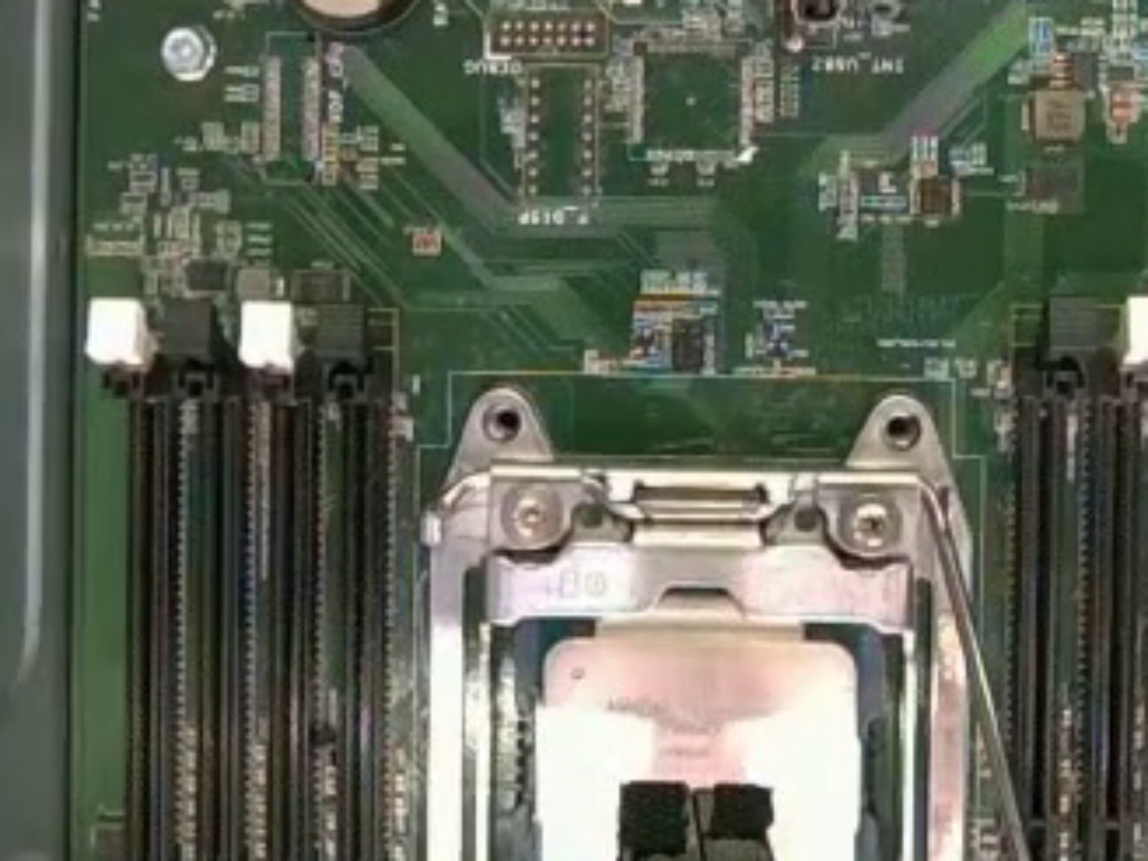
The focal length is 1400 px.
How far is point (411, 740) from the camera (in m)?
0.196
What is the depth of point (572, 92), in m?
0.197
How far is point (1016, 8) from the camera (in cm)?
19.5
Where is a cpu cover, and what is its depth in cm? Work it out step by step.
Position in the image: (705, 568)
Edge pixels: (427, 676), (984, 680)
Size in the image = √((984 - 427)² + (680 - 676)²) = 557 px
Actual size ≈ 7.8 cm
Depth = focal length × actual size / size in the image = 1400 × 7.8 / 557 = 19.6 cm
